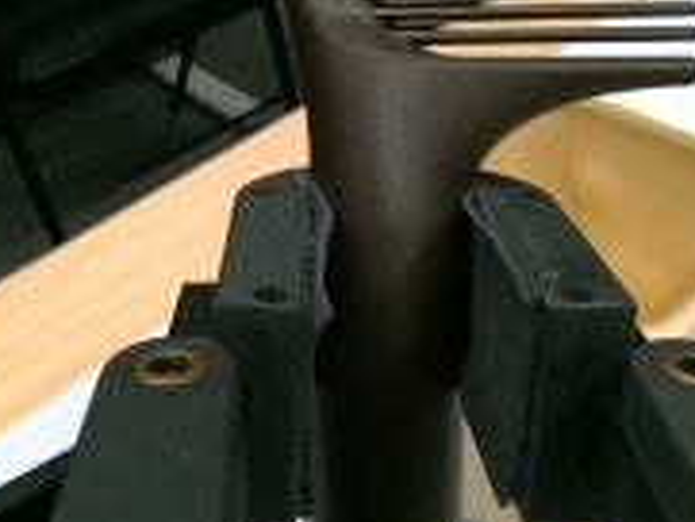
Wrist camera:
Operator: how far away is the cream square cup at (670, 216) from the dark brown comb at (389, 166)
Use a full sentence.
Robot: Taking depth into account, the dark brown comb at (389, 166) and the cream square cup at (670, 216) are 16.7 cm apart.
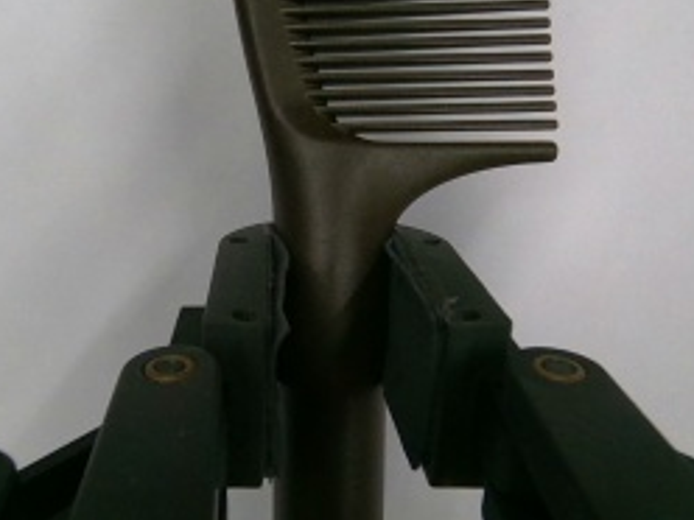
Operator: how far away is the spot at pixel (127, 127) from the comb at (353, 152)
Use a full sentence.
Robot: Taking depth into account, the comb at (353, 152) and the spot at pixel (127, 127) are 7.1 cm apart.
